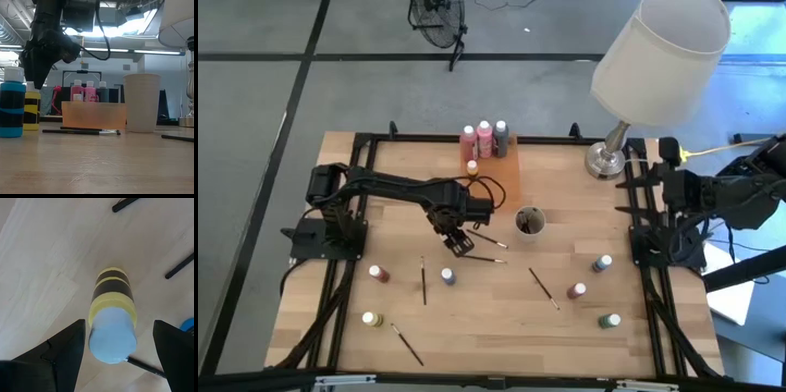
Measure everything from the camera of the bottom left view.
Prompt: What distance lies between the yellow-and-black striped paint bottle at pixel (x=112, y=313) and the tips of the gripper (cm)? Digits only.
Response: 1.3

